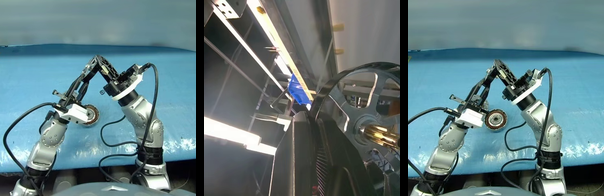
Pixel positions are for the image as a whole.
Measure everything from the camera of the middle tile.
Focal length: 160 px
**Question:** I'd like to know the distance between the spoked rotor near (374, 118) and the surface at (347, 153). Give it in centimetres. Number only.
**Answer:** 6.4

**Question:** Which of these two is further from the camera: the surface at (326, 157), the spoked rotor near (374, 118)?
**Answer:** spoked rotor near (374, 118)

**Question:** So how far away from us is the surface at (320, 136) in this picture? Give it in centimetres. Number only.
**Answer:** 7.5

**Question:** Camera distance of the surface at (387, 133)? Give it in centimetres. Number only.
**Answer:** 10.3

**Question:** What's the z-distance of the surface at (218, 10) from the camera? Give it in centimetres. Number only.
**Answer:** 31.7

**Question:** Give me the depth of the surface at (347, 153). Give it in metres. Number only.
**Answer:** 0.067

